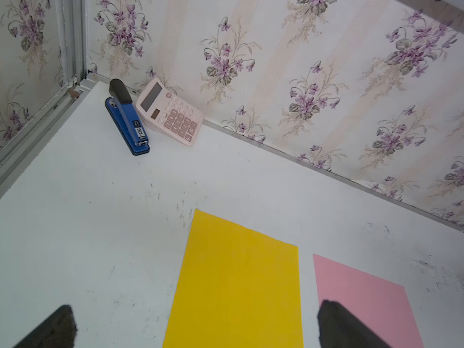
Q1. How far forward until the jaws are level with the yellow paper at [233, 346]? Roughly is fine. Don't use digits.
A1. Fifteen centimetres.

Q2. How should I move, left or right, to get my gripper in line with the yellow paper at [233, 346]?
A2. Right.

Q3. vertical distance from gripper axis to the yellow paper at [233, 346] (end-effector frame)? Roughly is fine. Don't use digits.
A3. Down: twenty-seven centimetres.

